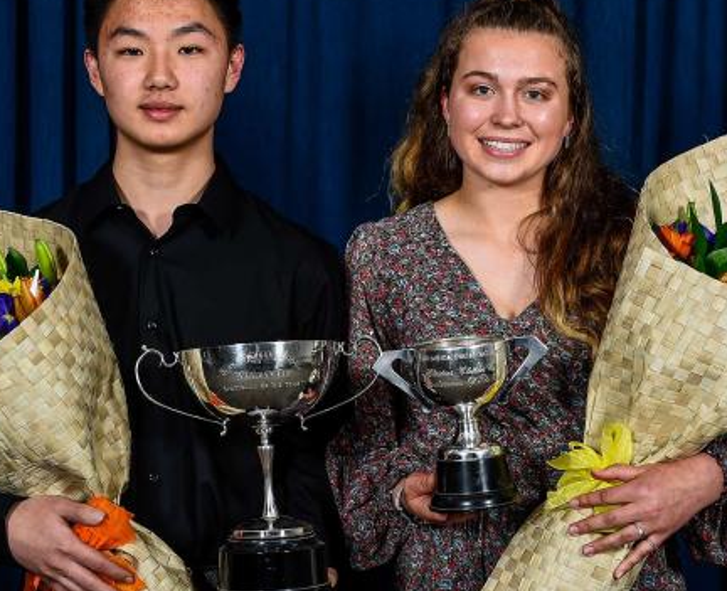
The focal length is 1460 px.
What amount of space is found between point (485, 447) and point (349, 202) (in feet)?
3.81

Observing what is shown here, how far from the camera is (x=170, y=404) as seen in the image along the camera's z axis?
2.18 m

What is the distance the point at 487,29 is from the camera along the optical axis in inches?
87.3

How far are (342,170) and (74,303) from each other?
3.77 ft

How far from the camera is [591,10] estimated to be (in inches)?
115

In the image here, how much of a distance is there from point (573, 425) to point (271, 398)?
1.55ft

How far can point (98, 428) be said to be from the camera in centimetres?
200

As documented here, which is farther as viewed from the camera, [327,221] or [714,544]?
[327,221]

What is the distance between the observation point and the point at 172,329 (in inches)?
86.1

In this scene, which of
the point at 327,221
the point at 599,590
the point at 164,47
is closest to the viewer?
the point at 599,590

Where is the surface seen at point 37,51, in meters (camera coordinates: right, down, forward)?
(-0.66, -0.49, 2.94)

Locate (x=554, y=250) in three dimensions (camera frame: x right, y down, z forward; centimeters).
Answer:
(28, -7, 216)

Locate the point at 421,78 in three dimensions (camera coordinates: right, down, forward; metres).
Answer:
(0.10, -0.36, 2.42)

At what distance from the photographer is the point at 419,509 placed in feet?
6.62

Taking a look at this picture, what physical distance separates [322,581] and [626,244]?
2.26 feet

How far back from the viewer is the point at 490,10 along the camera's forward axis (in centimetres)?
224

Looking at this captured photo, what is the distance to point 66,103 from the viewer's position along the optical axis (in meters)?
2.97

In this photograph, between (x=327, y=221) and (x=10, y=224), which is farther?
(x=327, y=221)

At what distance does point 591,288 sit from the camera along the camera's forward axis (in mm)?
2108

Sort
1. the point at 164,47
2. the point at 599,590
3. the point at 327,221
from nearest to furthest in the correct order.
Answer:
1. the point at 599,590
2. the point at 164,47
3. the point at 327,221

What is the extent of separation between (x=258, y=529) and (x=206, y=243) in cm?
53

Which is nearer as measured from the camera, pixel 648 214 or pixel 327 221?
pixel 648 214

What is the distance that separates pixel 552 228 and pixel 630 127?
81 centimetres
